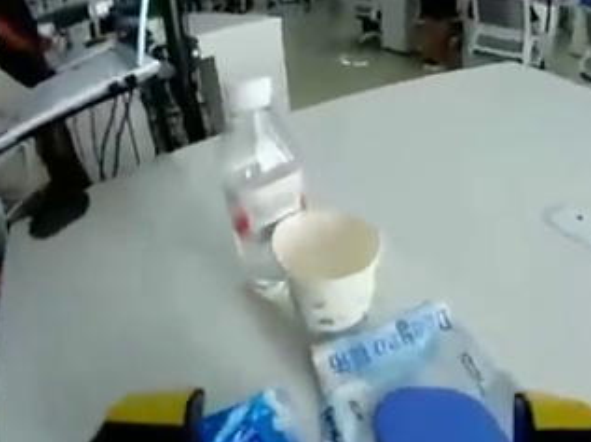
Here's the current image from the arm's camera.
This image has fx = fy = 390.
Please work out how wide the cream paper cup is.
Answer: 2.1 inches
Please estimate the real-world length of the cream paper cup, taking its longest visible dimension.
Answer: 3.3 inches
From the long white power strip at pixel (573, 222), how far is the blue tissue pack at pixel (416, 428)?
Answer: 11.6 inches
